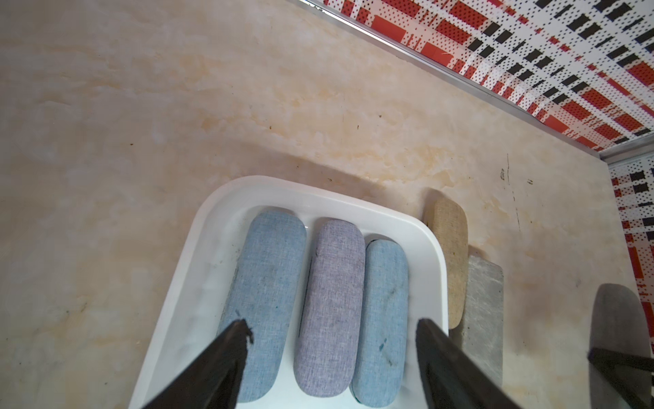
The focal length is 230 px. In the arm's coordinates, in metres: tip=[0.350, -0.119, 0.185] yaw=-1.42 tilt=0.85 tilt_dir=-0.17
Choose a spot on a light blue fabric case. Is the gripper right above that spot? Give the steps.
Light blue fabric case: pixel (269, 267)
Where the gripper would land: (280, 305)
Error right in the picture ≈ -0.013 m
Error up in the picture ≈ 0.032 m
Picture right, in the arm's axes = (cos(yaw), sin(yaw)) = (cos(-1.42), sin(-1.42)) = (0.150, -0.989)
Picture up, in the arm's axes = (-sin(yaw), cos(yaw)) = (0.989, 0.150)
Move = error right * picture right + error up * picture up = -0.013 * (0.150, -0.989) + 0.032 * (0.989, 0.150) = (0.030, 0.018) m
Target = tip + move = (0.350, -0.119) + (0.030, 0.018) = (0.380, -0.101) m
Length of the move = sqrt(0.030^2 + 0.018^2) = 0.035 m
Lined up (within 0.02 m)? 0.035 >= 0.02, so no
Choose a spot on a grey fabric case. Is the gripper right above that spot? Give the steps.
Grey fabric case: pixel (328, 341)
Where the gripper would land: (280, 305)
Error right in the picture ≈ 0.047 m
Error up in the picture ≈ -0.030 m
Picture right, in the arm's axes = (cos(yaw), sin(yaw)) = (cos(-1.42), sin(-1.42)) = (0.150, -0.989)
Picture up, in the arm's axes = (-sin(yaw), cos(yaw)) = (0.989, 0.150)
Move = error right * picture right + error up * picture up = 0.047 * (0.150, -0.989) + (-0.030) * (0.989, 0.150) = (-0.023, -0.051) m
Target = tip + move = (0.350, -0.119) + (-0.023, -0.051) = (0.327, -0.170) m
Length of the move = sqrt((-0.023)^2 + (-0.051)^2) = 0.056 m
Lined up (within 0.02 m)? 0.056 >= 0.02, so no
